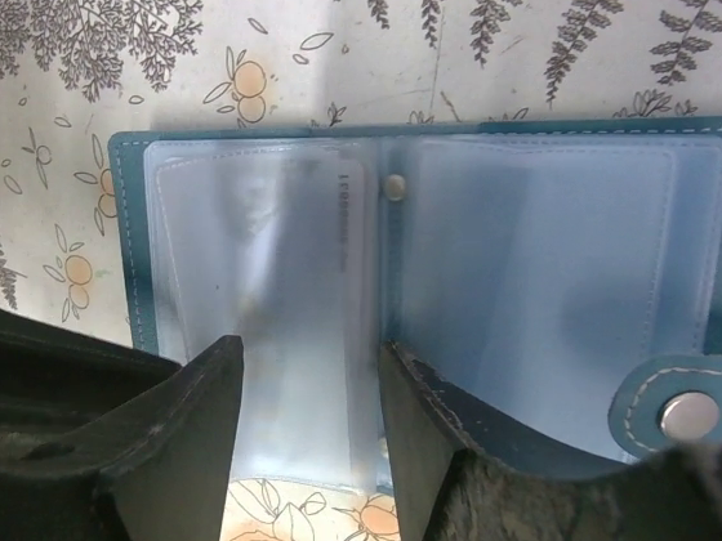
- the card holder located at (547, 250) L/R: right
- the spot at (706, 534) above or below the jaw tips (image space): below
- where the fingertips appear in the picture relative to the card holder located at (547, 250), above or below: below
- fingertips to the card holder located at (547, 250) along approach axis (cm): 0.5
